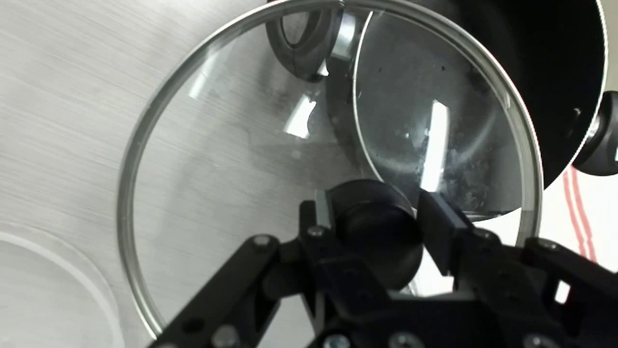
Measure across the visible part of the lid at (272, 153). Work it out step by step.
True span ≈ 22.8 cm
Opposite edges: (119, 193), (516, 91)
Apparent span = √((516 - 119)² + (193 - 91)²) = 410 px
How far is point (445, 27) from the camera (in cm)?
19.6
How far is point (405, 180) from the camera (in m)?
0.217
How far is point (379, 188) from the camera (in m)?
0.167
